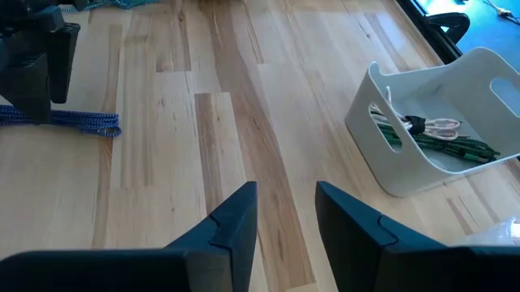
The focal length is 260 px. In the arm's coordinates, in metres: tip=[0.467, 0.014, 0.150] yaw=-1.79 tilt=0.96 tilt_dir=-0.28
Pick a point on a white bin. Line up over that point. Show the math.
White bin: pixel (444, 92)
Where the gripper would land: (259, 263)
Gap right in the picture ~ 0.263 m
Gap up in the picture ~ 0.233 m
Picture right, in the arm's axes = (cos(yaw), sin(yaw)) = (cos(-1.79), sin(-1.79)) = (-0.217, -0.976)
Picture up, in the arm's axes = (-sin(yaw), cos(yaw)) = (0.976, -0.217)
Move = gap right * picture right + gap up * picture up = 0.263 * (-0.217, -0.976) + 0.233 * (0.976, -0.217) = (0.170, -0.307) m
Goal = tip + move = (0.467, 0.014) + (0.170, -0.307) = (0.637, -0.293) m
Length of the move = sqrt(0.170**2 + (-0.307)**2) = 0.351 m
Lined up before moving (within 0.02 m)? 0.351 >= 0.02, so no
